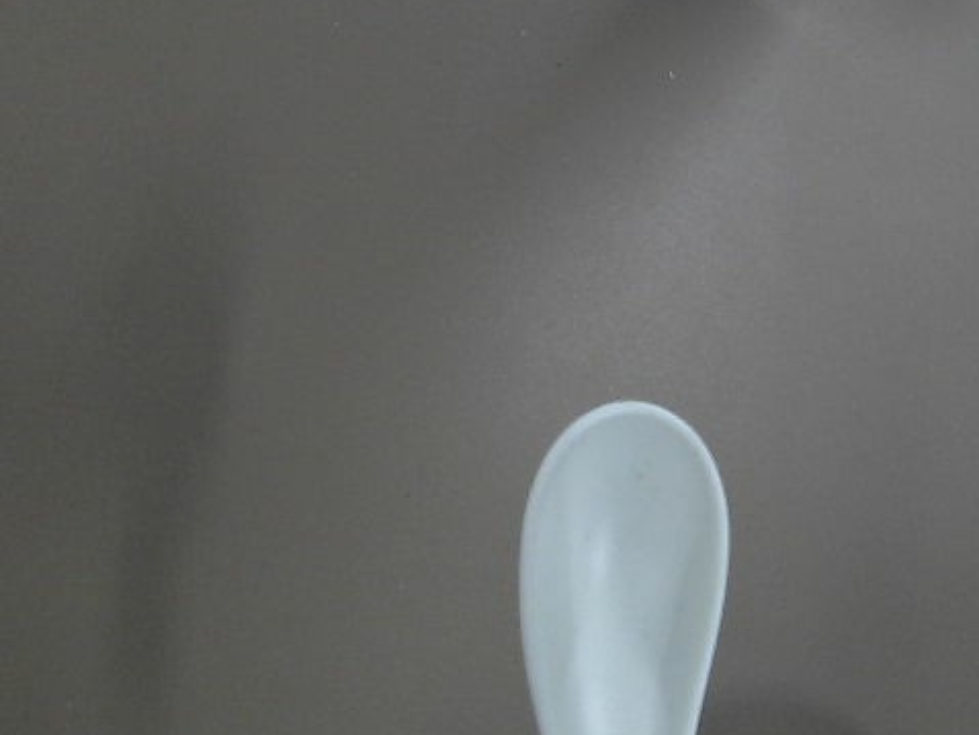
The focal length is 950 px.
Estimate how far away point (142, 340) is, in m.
0.324
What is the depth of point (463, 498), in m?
0.347
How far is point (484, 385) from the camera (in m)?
0.363
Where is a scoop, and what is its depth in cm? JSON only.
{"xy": [627, 527], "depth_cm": 17.2}
